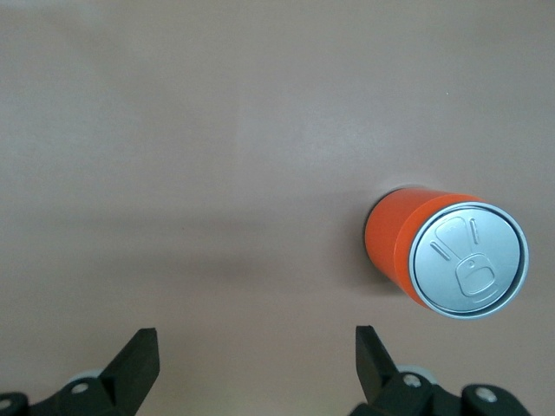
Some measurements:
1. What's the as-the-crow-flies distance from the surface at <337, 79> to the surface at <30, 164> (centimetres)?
59.9 centimeters
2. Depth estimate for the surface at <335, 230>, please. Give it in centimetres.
65.3 centimeters
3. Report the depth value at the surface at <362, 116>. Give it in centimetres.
62.4 centimeters
